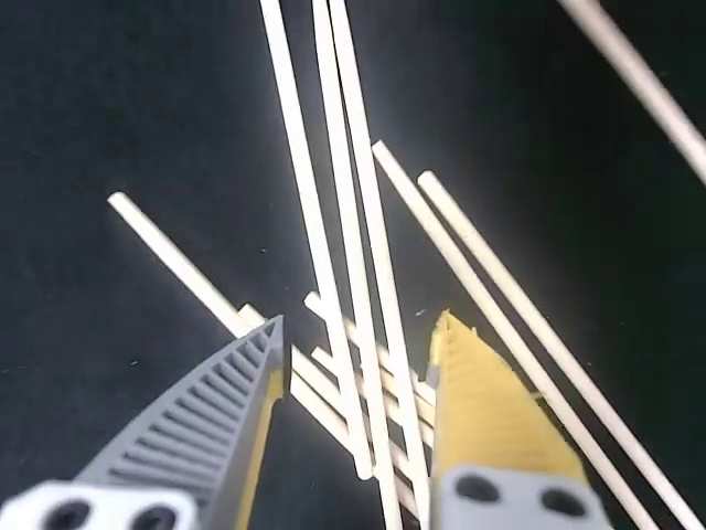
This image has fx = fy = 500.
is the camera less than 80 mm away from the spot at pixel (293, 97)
No
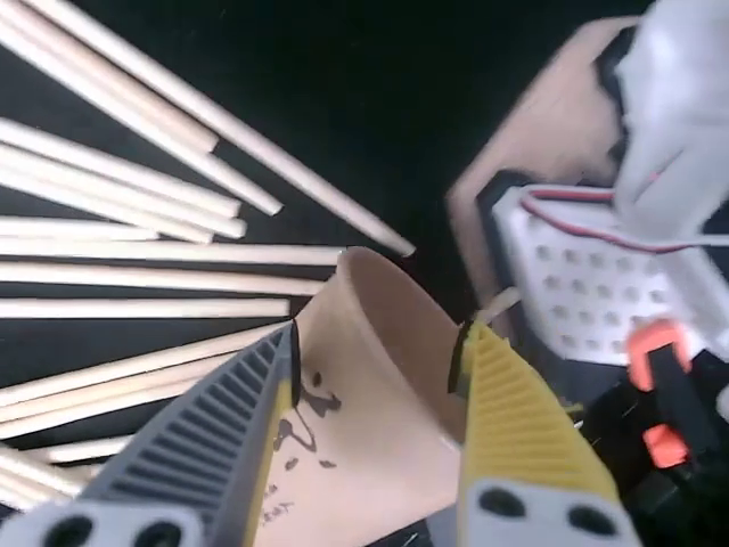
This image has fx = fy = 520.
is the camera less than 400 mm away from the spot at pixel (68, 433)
Yes
